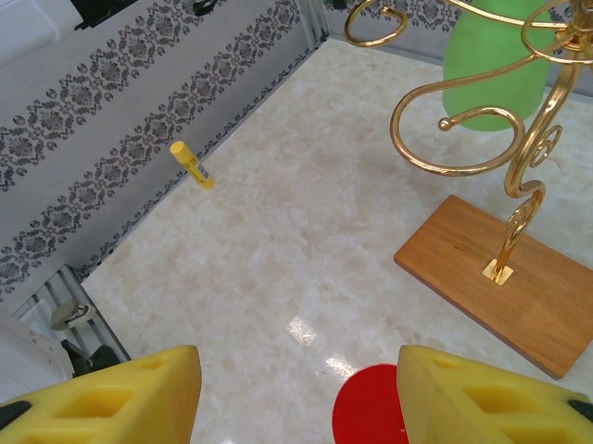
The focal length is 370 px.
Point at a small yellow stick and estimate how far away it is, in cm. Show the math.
Position in the image: (192, 165)
Endpoints: (173, 142), (210, 188)
Size in pixels = √((210 − 173)² + (188 − 142)²) = 59 px
Real size ≈ 10.7 cm
Depth = focal length × real size ÷ size in pixels = 370 × 10.7 ÷ 59 = 67.1 cm
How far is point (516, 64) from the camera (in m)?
0.187
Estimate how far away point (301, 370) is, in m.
0.454
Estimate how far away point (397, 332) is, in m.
0.442
